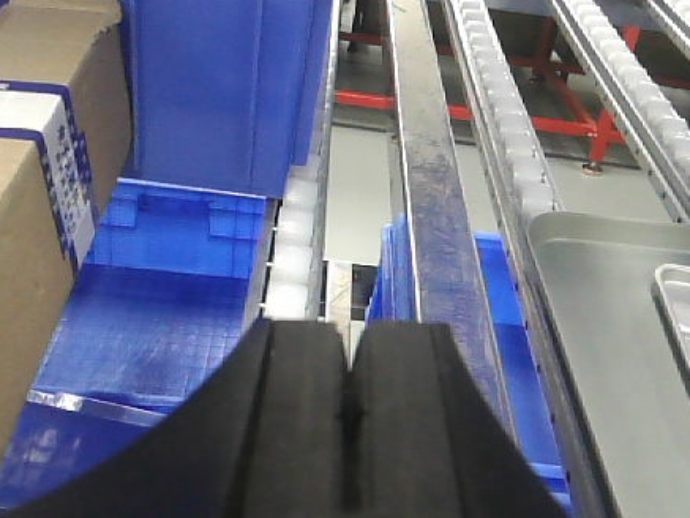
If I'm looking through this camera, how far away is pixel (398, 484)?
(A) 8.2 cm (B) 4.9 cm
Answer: A
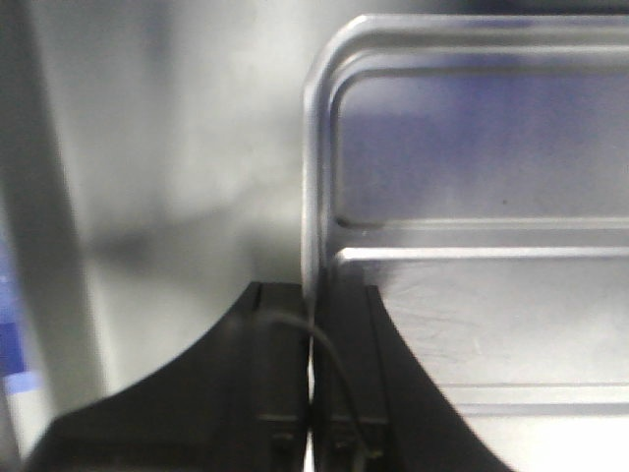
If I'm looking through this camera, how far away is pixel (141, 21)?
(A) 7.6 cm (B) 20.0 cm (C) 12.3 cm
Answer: C
